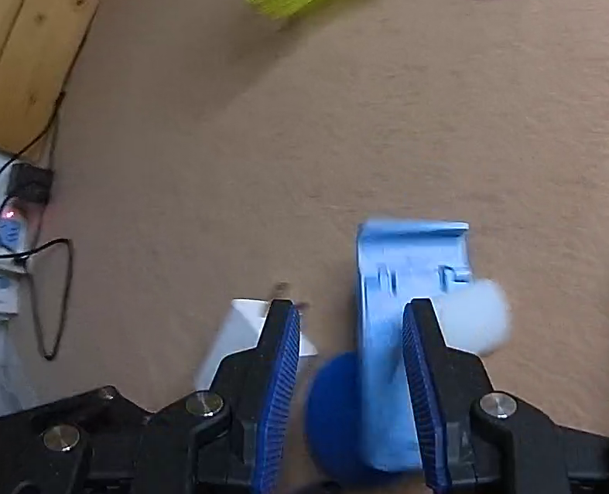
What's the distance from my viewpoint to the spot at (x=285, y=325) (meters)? That's 0.111m.
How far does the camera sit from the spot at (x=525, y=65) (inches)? About 5.6in.
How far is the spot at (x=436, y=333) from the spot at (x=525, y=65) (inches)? Close to 4.0in.
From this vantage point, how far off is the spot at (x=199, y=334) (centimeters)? Its depth is about 24.2cm.
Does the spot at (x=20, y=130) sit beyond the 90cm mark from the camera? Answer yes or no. No
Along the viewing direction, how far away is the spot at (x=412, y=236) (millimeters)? It's roughly 150mm from the lens.
